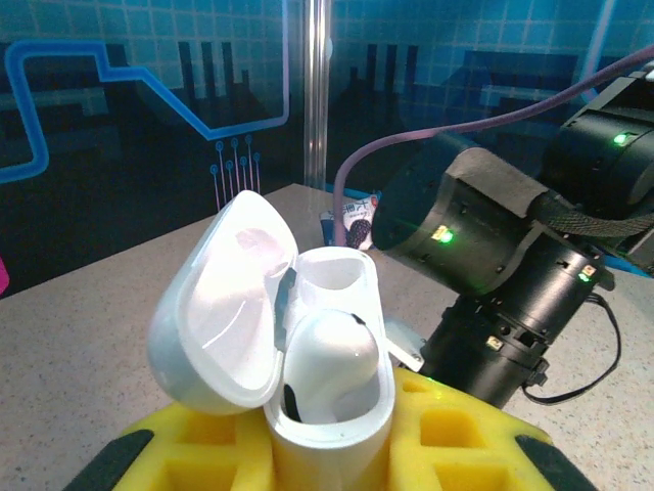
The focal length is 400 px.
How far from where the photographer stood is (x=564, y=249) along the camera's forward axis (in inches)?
7.95

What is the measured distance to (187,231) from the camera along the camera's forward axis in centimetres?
68.8

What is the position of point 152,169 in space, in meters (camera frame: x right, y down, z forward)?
(-0.275, -0.119, 0.625)

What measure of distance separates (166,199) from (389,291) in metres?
0.397

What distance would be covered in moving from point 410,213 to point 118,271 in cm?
50.9

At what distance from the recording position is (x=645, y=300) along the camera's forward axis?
535 mm

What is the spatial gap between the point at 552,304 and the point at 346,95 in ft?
2.411

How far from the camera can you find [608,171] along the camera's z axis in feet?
0.624

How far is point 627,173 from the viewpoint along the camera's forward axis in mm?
180

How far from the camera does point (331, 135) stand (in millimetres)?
906

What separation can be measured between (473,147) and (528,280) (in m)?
0.081

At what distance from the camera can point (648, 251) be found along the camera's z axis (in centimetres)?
18.0

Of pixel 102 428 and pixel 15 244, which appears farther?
pixel 15 244

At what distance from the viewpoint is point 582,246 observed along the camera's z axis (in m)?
0.206

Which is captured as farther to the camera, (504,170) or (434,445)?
(504,170)

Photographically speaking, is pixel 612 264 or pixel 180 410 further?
pixel 612 264

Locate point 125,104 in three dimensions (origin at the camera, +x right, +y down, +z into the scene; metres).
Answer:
(-0.288, -0.200, 0.563)

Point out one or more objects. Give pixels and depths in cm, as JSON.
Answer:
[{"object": "charging case", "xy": [332, 423], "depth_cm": 5.8}]
